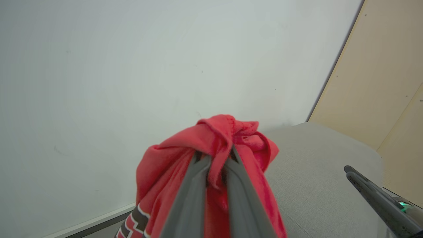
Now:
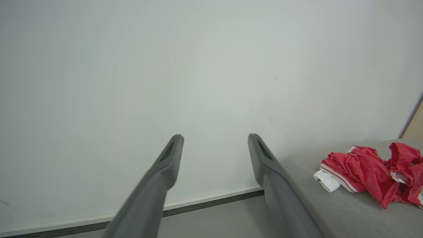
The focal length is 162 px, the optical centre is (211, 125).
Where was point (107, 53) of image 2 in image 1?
out of view
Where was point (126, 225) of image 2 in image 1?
on the gripper
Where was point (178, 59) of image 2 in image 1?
[66, 54]
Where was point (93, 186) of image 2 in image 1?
out of view
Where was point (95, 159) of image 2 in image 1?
out of view
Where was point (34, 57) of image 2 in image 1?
out of view
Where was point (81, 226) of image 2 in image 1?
out of view
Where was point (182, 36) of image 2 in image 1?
[68, 23]
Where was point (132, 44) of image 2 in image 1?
out of view
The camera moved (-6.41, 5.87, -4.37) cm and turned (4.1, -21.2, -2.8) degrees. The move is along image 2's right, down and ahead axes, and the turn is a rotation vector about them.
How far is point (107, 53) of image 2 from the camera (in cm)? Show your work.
Same point in image 1: out of view, so can't triangulate
Depth by eye ~ 40.4 cm
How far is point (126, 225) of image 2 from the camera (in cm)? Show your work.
Same point in image 1: it moves with the camera, so can't triangulate
Depth by eye ~ 5.3 cm
